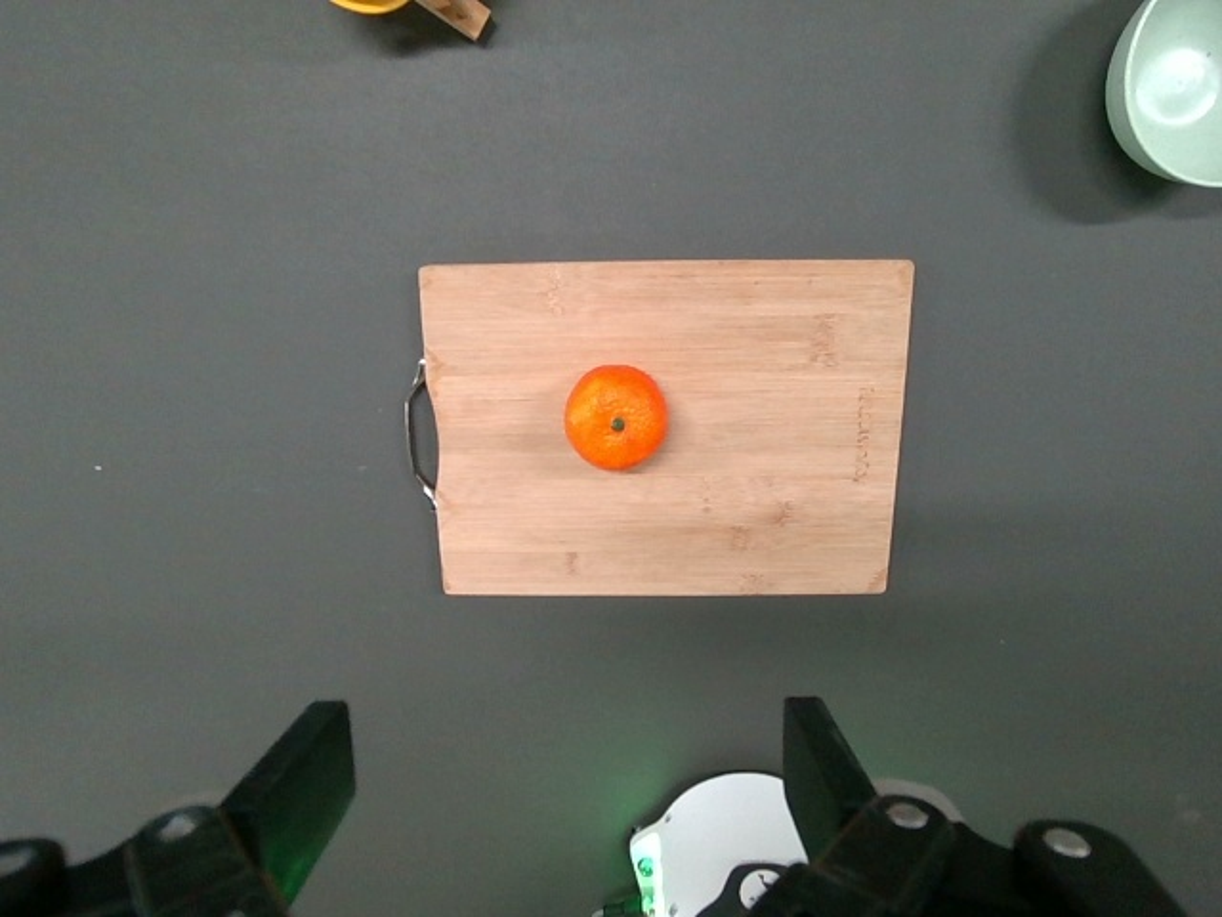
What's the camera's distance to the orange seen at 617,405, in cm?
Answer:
46 centimetres
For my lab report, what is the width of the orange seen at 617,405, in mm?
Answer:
65 millimetres
